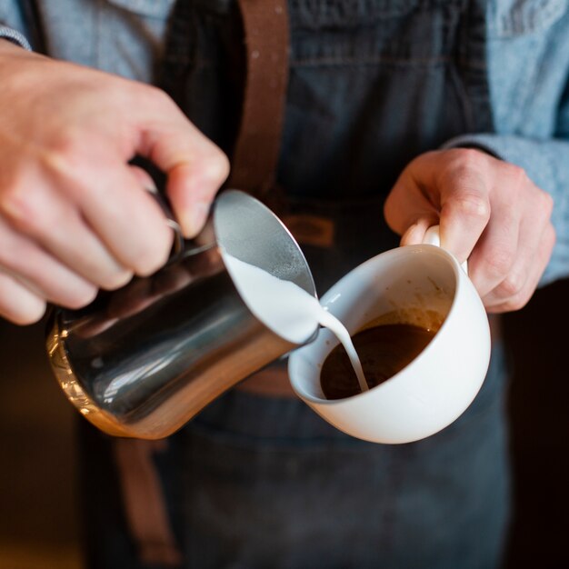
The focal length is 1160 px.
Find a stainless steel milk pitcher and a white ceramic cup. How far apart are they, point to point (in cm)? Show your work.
Stainless steel milk pitcher: pixel (175, 328), depth ~ 48.7 cm
White ceramic cup: pixel (430, 372), depth ~ 48.7 cm
Difference in the image plane ~ 10.9 cm
Depth difference = 48.7 - 48.7 = 0.0 cm
Distance = sqrt(difference in the image plane**2 + depth difference**2) = sqrt(10.9**2 + 0.0**2) = 10.9 cm
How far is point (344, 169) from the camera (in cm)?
67.2
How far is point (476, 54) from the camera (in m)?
0.612
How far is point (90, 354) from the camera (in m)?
0.501
